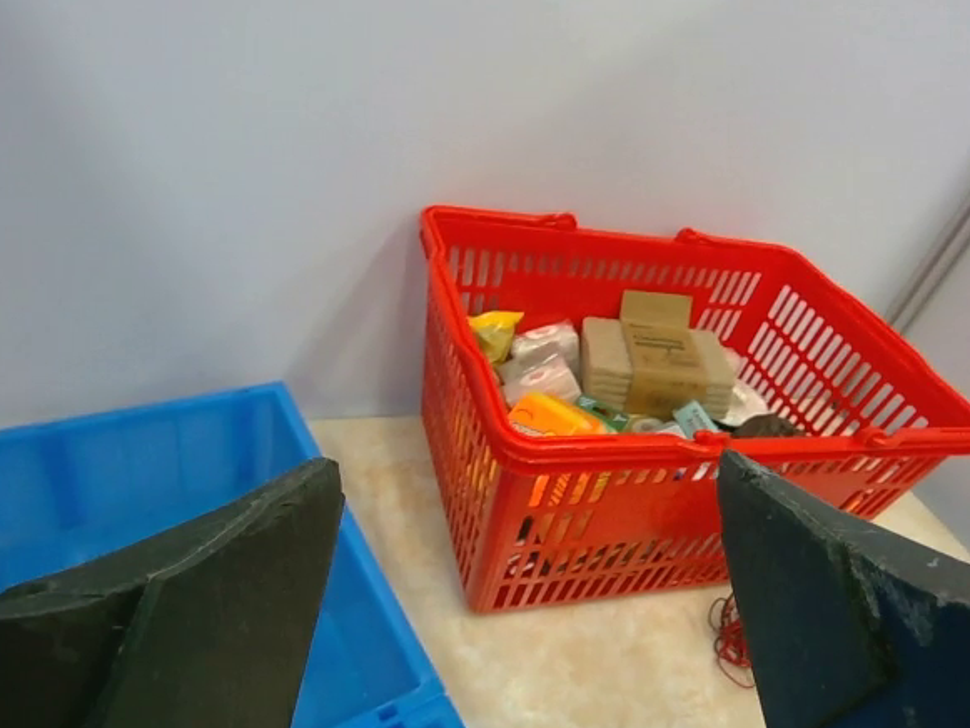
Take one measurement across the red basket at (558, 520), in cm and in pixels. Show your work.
Actual size ~ 36.2 cm
Opposite edges: (707, 236), (707, 583)
Size in pixels = 583 - 236 = 347 px
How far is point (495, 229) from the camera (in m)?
0.622
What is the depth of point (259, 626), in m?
0.104
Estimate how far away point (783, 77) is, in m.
0.634
